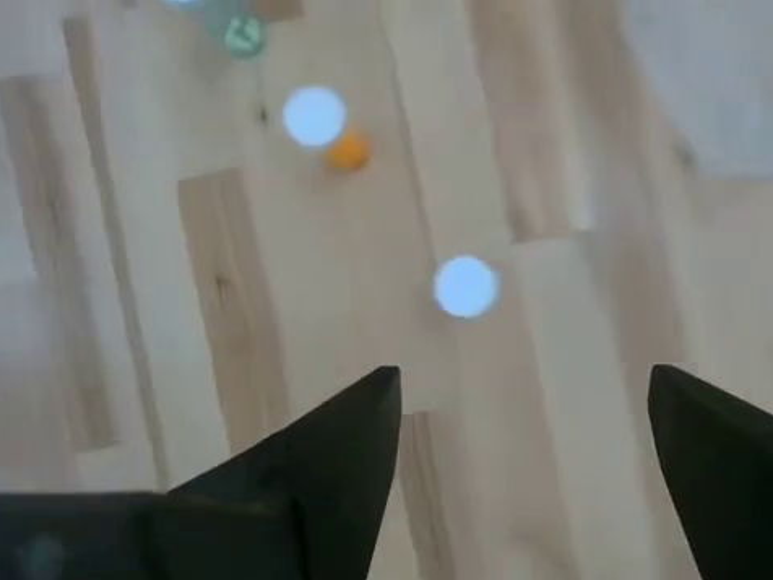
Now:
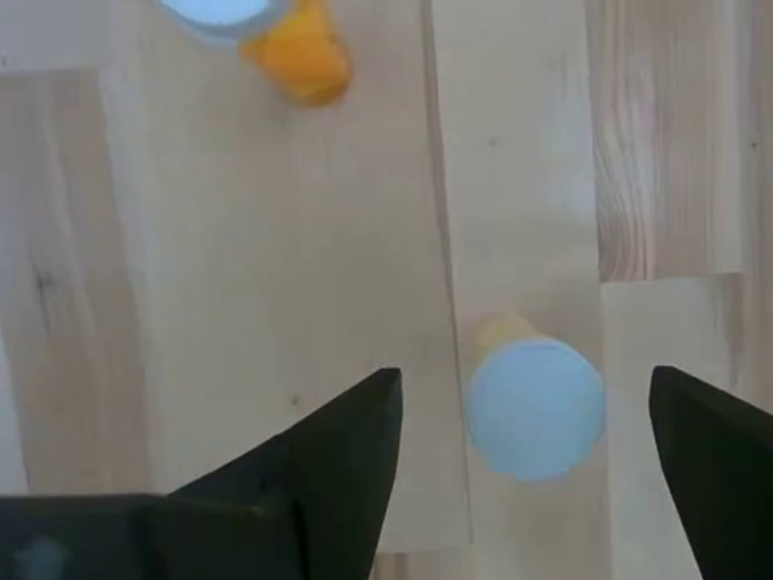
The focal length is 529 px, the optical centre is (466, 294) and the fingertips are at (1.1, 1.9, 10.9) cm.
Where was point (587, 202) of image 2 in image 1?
[500, 200]
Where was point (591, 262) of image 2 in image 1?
[507, 234]
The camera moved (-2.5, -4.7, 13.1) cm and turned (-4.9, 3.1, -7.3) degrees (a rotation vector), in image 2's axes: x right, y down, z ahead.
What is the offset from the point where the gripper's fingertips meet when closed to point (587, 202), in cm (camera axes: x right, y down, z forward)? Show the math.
Same point in image 1: (500, 200)
Lens distortion: small
Corrected for the turn = (500, 200) rotated by (4.9, -3.1, 7.3) degrees = (487, 156)
Disparity in x = 487 - 587 = -100 px
Pixels from centre = 487 - 466 = 21 px
Depth = (focal length × move right - pixels from centre × move ahead) / disparity = (529 × (-2.5) - 21 × 13.1) / (-100) = (-1322.5 - 275.1) / (-100) = -1597.6 / (-100) = 16.0 cm
Right of the camera = (x - centre x) × depth / focal length = (587 - 466) × 16.0 / 529 = 3.7 cm
Down from the camera = (y - centre y) × depth / focal length = (202 - 294) × 16.0 / 529 = -2.8 cm
Offset = (right, down, depth) - fingertips = (3.7, -2.8, 16.0) - (1.1, 1.9, 10.9) = (2.6, -4.7, 5.1) cm
Would closing now pinch that exact spot? no
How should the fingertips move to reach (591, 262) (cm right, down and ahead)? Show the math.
Same point in image 1: (507, 234)
Lens distortion: small
Corrected for the turn = (507, 234) rotated by (4.9, -3.1, 7.3) degrees = (489, 192)
Disparity in x = 489 - 591 = -102 px
Pixels from centre = 489 - 466 = 23 px
Depth = (focal length × move right - pixels from centre × move ahead) / disparity = (529 × (-2.5) - 23 × 13.1) / (-102) = (-1322.5 - 301.3) / (-102) = -1623.8 / (-102) = 15.9 cm
Right of the camera = (x - centre x) × depth / focal length = (591 - 466) × 15.9 / 529 = 3.8 cm
Down from the camera = (y - centre y) × depth / focal length = (262 - 294) × 15.9 / 529 = -1.0 cm
Offset = (right, down, depth) - fingertips = (3.8, -1.0, 15.9) - (1.1, 1.9, 10.9) = (2.7, -2.9, 5.0) cm
Would closing now pinch that exact spot? no
